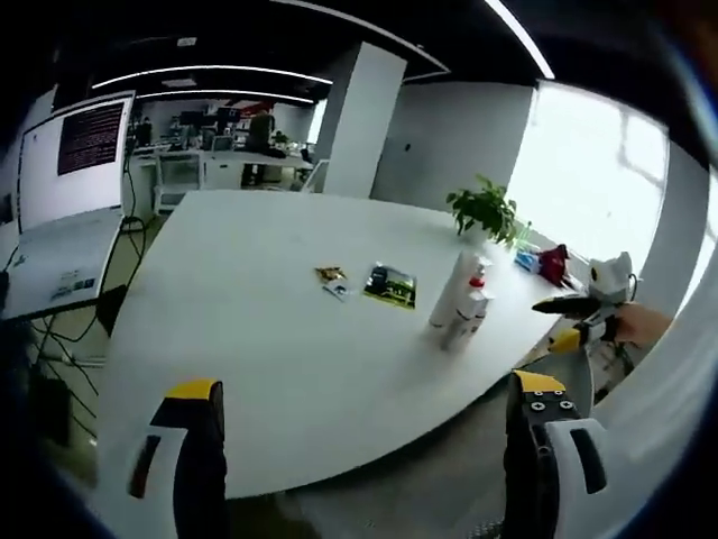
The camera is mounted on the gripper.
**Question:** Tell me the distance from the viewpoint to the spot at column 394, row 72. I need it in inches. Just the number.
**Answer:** 93.5

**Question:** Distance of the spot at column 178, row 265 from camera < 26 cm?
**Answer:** No

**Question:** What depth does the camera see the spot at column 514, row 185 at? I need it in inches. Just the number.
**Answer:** 85.3

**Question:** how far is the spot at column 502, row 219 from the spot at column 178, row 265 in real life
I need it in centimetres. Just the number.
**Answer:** 122.0

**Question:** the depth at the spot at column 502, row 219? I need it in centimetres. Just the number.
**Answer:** 96.4

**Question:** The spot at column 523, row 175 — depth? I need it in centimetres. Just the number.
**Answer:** 204.9

